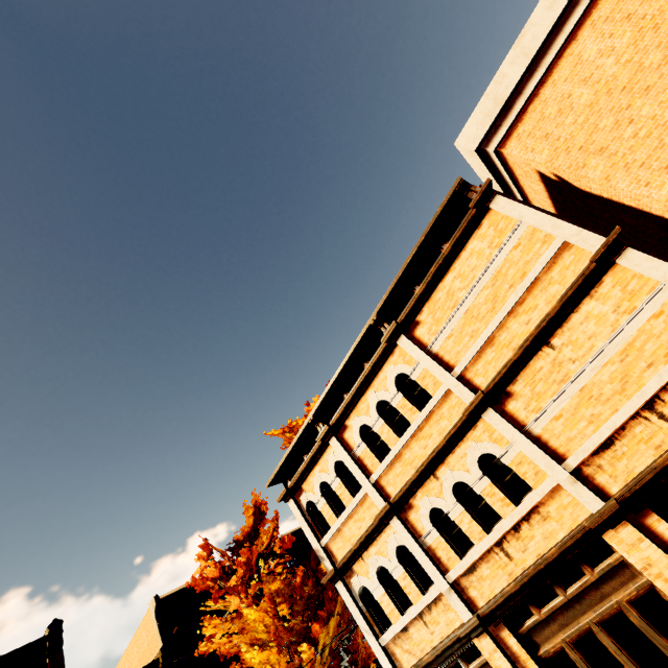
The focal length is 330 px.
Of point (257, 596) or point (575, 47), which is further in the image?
point (257, 596)

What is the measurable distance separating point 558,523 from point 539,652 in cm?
276

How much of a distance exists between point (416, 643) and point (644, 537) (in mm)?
5957

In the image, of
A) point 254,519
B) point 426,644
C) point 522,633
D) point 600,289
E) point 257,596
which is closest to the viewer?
point 600,289

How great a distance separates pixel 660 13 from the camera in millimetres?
6242

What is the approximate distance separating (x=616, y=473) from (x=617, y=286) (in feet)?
11.4

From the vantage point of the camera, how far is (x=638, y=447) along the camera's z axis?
19.6 ft

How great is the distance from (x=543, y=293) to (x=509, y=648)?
7.53m

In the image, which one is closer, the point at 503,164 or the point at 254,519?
the point at 503,164

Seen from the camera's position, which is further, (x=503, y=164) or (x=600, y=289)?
(x=503, y=164)

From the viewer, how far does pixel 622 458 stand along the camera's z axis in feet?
20.0

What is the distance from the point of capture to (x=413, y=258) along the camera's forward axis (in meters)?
8.88

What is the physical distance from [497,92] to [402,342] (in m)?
6.35

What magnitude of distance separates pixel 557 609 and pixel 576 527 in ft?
6.01

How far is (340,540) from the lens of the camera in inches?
398

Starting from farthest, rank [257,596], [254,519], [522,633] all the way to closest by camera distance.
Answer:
1. [254,519]
2. [257,596]
3. [522,633]

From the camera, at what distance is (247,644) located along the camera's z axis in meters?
10.2

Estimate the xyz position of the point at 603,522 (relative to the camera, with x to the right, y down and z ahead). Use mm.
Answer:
(4882, 3409, 6043)

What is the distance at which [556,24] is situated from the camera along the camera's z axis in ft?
23.7

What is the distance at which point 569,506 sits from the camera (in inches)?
258

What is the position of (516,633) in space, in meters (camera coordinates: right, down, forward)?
(3.87, 6.35, 7.09)

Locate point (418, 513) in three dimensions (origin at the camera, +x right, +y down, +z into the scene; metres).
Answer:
(2.16, 4.60, 8.58)

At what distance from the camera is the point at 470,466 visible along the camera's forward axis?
781cm
